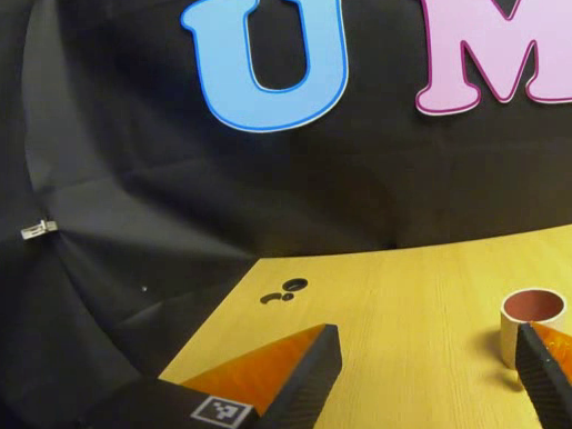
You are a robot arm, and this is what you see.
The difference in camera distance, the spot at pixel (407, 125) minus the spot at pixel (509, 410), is 29 cm.
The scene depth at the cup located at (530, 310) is 34 cm.
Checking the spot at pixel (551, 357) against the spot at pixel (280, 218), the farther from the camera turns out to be the spot at pixel (280, 218).
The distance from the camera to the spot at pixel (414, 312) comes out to 51 cm.
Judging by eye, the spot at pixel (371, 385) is 40 cm from the camera.
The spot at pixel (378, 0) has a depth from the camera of 48 cm.
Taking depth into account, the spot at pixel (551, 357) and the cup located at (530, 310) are 32 cm apart.
